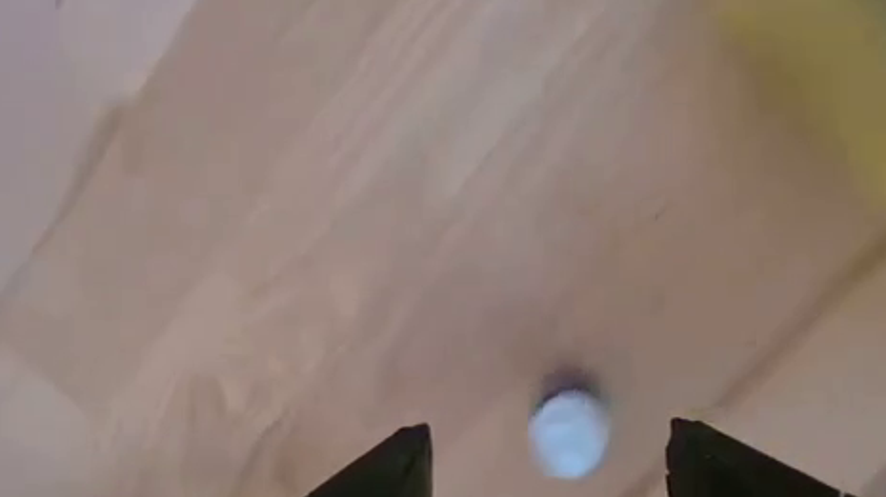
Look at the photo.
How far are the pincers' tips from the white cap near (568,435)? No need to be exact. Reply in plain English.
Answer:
Straight-line range from the fingertips to the white cap near (568,435): 4 centimetres.
